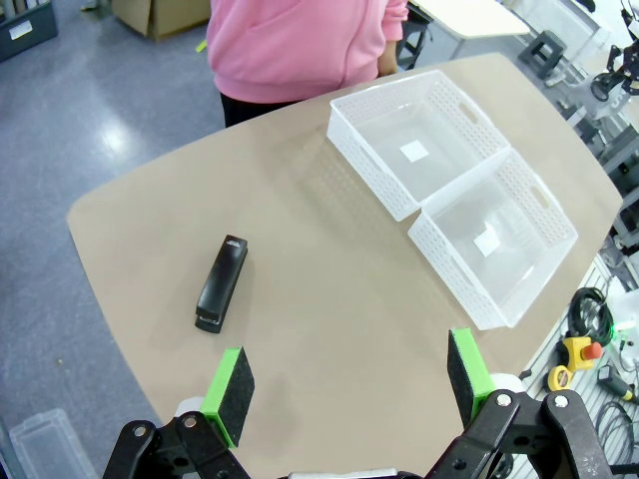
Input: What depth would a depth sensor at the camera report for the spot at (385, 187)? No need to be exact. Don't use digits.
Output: Five hundred thirty-one millimetres
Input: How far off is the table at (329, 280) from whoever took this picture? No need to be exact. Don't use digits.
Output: Four hundred ninety-two millimetres
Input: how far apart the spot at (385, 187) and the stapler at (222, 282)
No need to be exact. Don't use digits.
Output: Two hundred seventy-nine millimetres
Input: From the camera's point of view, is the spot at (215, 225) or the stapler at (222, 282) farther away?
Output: The spot at (215, 225)
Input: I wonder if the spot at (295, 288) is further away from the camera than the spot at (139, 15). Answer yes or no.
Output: No
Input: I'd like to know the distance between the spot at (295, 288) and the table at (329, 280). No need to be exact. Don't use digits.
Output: Fifty millimetres
